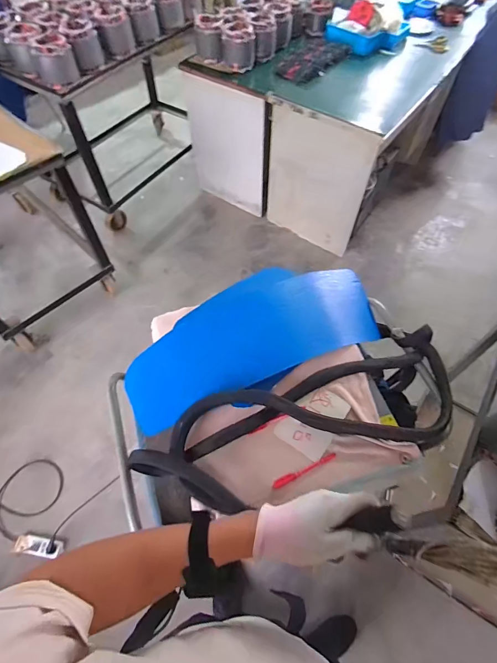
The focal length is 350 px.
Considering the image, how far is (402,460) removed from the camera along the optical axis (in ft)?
2.333

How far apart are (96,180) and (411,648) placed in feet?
8.674

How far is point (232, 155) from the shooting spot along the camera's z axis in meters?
2.461

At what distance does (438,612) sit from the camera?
1.281 meters

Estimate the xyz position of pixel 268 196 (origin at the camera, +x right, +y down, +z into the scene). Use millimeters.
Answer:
(133, -912, 2400)

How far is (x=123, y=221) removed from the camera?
240.4 cm

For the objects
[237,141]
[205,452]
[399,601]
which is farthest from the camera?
[237,141]

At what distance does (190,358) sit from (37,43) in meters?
1.684

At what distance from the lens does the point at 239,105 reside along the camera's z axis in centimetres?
218.9

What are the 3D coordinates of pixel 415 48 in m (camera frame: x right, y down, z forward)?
(1.033, -1.743, 2.188)

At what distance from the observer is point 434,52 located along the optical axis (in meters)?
2.174

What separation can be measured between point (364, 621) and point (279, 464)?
1085 millimetres

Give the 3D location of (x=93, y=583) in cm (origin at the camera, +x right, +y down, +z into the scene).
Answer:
(-15.6, 25.4, 35.7)

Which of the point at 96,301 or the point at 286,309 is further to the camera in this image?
the point at 96,301

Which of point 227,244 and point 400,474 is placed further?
point 227,244

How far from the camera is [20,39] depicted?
157.5 centimetres

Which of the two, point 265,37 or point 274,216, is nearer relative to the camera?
point 265,37

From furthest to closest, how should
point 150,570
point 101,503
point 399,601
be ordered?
point 101,503 → point 399,601 → point 150,570

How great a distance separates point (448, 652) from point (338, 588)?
1.312ft

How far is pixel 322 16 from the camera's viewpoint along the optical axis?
2196mm

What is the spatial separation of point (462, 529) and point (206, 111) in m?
2.502

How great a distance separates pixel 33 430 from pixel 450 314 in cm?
239.7

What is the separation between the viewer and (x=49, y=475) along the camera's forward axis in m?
1.563
